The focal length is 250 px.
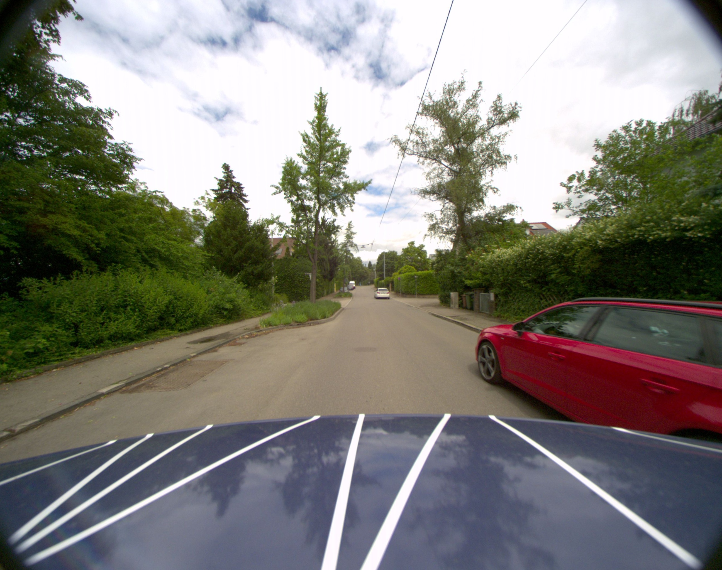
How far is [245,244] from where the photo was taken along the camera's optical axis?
15.1m

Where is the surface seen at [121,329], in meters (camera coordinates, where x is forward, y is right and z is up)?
(6.40, -6.08, -1.05)

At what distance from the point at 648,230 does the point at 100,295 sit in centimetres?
1221

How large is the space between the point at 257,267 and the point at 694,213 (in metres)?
17.3

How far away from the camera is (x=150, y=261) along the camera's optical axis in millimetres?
11131

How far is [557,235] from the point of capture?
8295 mm

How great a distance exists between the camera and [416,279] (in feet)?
108

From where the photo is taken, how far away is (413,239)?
5824 centimetres

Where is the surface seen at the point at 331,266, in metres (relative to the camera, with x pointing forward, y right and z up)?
(43.32, -5.23, 3.64)

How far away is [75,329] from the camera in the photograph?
5.52 metres

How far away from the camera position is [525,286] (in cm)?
905

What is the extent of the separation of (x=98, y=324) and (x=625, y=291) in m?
12.9

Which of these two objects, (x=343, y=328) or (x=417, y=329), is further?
(x=343, y=328)

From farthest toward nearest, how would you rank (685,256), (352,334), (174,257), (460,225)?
(460,225), (174,257), (352,334), (685,256)

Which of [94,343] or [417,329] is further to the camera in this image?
[417,329]

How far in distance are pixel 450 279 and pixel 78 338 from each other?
1716cm

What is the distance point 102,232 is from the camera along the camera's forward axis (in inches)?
303

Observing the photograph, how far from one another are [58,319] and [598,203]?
57.7 ft

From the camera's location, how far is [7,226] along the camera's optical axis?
6.09 m

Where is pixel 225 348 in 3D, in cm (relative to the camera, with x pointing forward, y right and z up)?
(721, -389, -172)

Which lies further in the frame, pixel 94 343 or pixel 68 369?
pixel 94 343

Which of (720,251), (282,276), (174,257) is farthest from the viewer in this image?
(282,276)

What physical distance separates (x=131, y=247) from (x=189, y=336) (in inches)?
200
